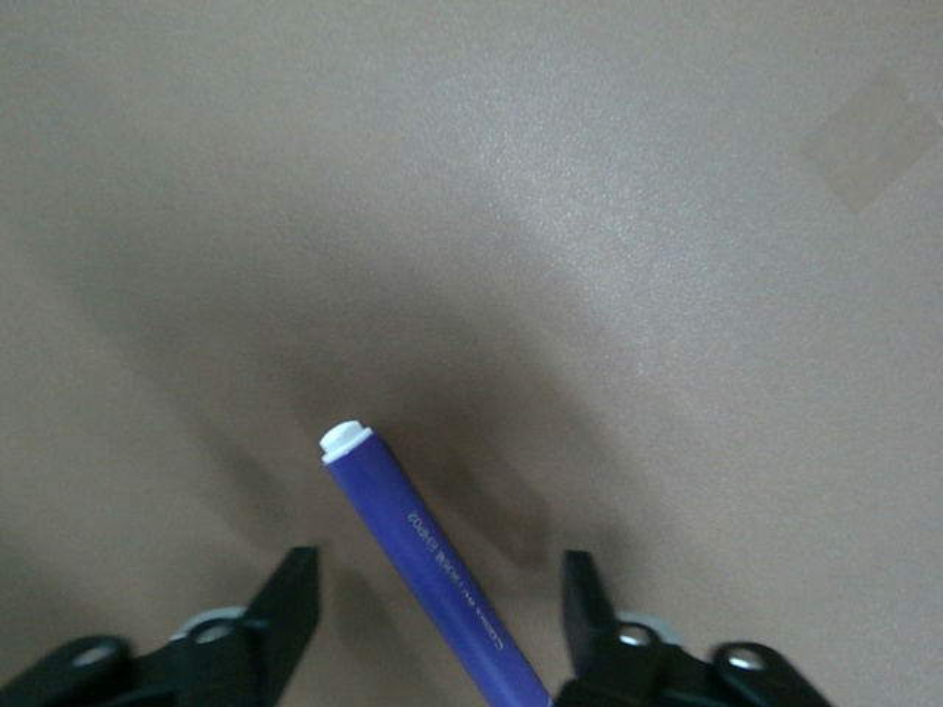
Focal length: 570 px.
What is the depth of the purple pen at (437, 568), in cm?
14.7
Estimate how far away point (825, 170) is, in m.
0.14
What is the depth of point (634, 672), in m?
0.10
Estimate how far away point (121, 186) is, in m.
0.15
